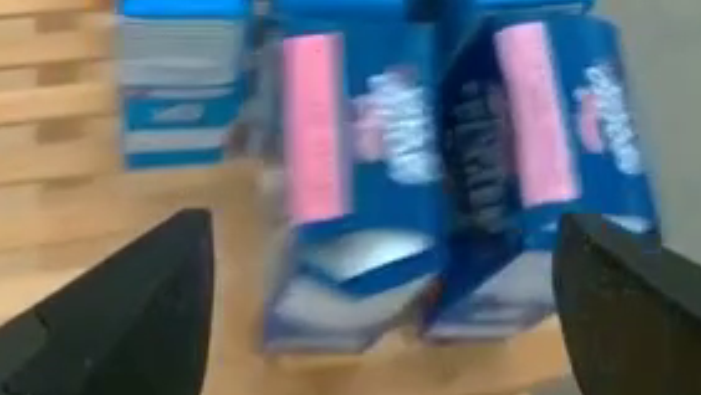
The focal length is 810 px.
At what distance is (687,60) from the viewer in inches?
64.01

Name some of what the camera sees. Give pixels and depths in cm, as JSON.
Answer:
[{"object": "blue boxes", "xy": [376, 130], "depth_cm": 20.8}]

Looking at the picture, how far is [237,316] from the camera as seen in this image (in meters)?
0.302

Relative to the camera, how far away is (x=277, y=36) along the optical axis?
239mm

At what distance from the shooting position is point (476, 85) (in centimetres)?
24.7

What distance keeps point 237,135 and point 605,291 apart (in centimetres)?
23.1

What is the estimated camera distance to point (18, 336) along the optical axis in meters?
0.069

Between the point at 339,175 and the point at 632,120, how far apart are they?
87 mm

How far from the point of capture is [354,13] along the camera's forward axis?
23.2cm

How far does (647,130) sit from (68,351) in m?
1.591

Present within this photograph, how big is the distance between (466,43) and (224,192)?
122mm

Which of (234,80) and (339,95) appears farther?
(234,80)

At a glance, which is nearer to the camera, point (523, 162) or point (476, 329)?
point (523, 162)

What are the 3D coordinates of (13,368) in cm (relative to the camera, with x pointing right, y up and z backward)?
(-2.7, -1.3, -6.4)

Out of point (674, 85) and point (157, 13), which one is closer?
point (157, 13)

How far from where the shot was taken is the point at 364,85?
0.213 metres

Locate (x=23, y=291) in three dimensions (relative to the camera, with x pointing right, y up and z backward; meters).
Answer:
(-0.117, -0.033, -0.285)

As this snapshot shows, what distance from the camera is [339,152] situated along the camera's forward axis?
20.4 cm
